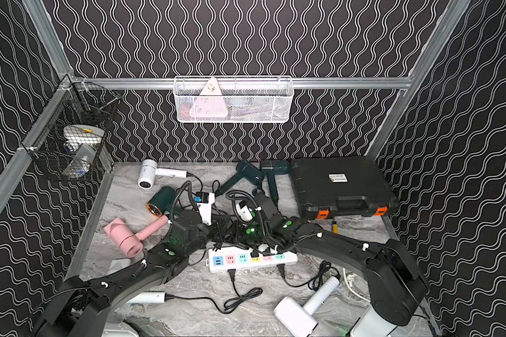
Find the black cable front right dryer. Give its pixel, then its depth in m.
(314, 282), 0.877 m
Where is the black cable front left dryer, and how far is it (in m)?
(255, 292), 0.849 m
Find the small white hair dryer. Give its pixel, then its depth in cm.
(149, 169), 114.3 cm
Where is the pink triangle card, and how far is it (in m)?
(211, 101), 0.938 m
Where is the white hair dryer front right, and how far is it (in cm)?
(299, 318), 78.2 cm
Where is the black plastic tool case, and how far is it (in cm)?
(342, 186), 107.3 cm
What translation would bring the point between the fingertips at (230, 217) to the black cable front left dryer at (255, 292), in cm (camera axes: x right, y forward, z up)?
7.8, 1.8, -23.8
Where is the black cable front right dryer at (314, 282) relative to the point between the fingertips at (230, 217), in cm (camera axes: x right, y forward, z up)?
27.4, 4.6, -21.7
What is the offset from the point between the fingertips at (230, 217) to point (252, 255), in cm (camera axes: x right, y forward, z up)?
7.6, 8.6, -13.8
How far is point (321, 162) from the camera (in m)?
1.131
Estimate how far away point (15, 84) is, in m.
0.709
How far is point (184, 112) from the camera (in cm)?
90.9
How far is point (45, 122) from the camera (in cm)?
78.8
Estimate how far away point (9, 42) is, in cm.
68.8
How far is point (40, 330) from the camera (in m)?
0.439
